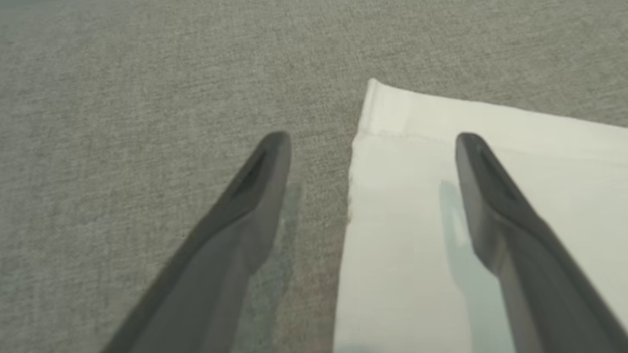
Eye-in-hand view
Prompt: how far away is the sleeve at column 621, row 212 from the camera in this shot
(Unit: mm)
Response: 111mm

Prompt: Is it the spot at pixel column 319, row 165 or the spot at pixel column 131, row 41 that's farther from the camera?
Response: the spot at pixel column 131, row 41

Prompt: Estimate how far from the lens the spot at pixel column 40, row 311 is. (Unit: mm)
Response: 116mm

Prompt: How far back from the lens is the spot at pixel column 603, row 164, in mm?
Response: 117mm

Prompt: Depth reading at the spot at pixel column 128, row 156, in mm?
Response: 136mm

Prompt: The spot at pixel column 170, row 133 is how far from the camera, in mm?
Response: 139mm

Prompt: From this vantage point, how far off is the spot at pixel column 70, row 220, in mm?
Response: 127mm

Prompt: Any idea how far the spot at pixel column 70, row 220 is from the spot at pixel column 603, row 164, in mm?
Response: 158mm

